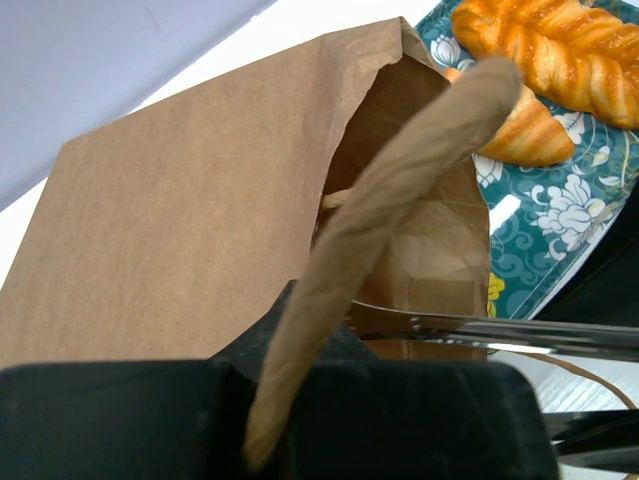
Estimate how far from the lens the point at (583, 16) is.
Estimated at 36.3 cm.
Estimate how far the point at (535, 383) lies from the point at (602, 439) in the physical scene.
My estimate is 19.2 cm.
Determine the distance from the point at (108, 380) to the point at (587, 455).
approx 16.8 cm
